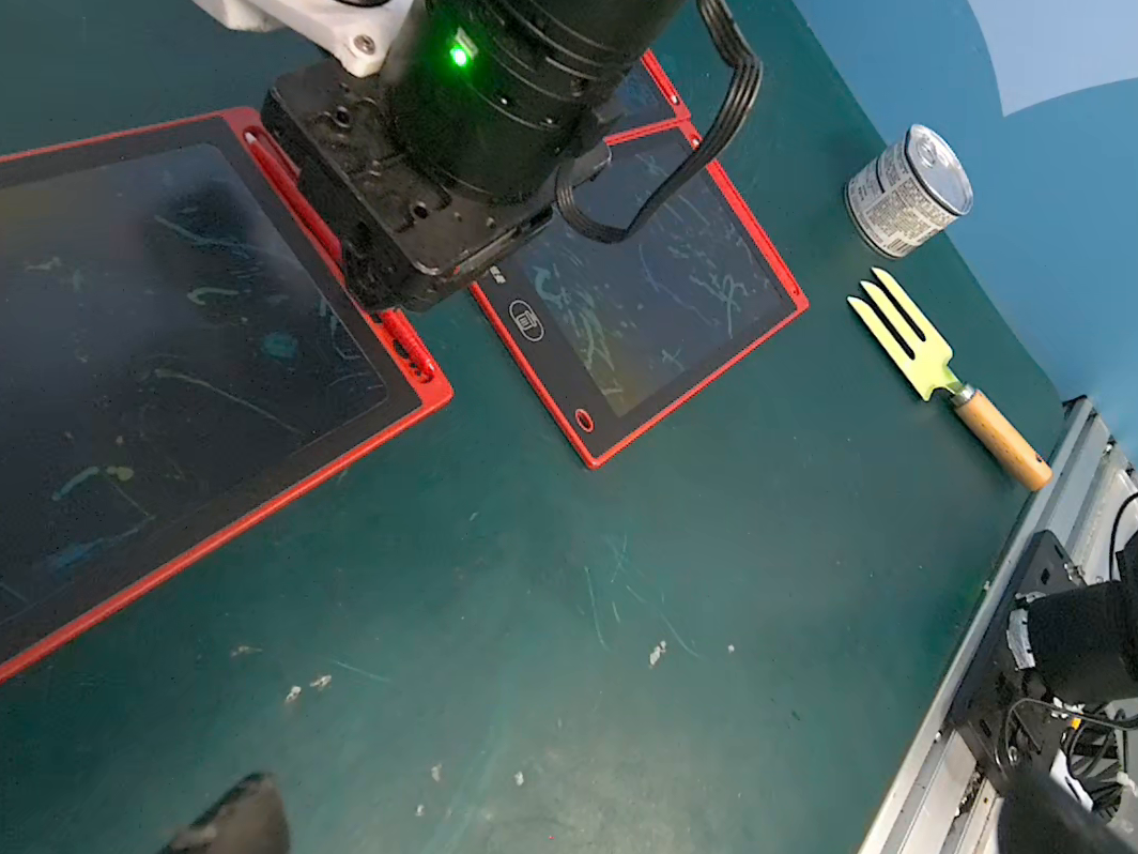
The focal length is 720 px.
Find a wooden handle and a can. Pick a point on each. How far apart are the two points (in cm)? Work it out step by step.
Wooden handle: at (981, 414), depth ≈ 50.8 cm
Can: at (909, 192), depth ≈ 51.2 cm
Offset across the image ≈ 15.6 cm
Depth offset = 51.2 − 50.8 = 0.4 cm
Distance = √(offset across the image² + depth offset²) = √(15.6² + 0.4²) = 15.6 cm
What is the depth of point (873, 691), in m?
0.371
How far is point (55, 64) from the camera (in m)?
0.260
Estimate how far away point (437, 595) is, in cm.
26.5
